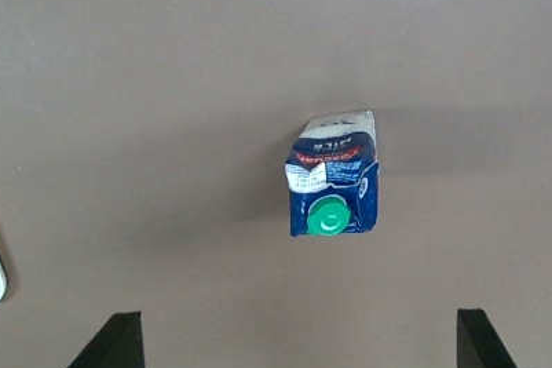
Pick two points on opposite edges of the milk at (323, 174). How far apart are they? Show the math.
Real size ~ 7.9 cm
Edge pixels: (286, 178), (378, 170)
Apparent size = sqrt((378 - 286)**2 + (178 - 170)**2) = 92 px
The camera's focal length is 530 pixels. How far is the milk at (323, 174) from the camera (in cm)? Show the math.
Distance from the camera = focal length * real size / apparent size = 530 * 7.9 / 92 = 45.5 cm
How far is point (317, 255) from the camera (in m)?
0.648
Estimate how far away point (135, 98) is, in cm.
61.3
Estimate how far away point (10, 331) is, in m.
0.681
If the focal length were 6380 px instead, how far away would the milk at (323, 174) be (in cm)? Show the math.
Distance from the camera = focal length * real size / apparent size = 6380 * 7.9 / 92 = 547.8 cm
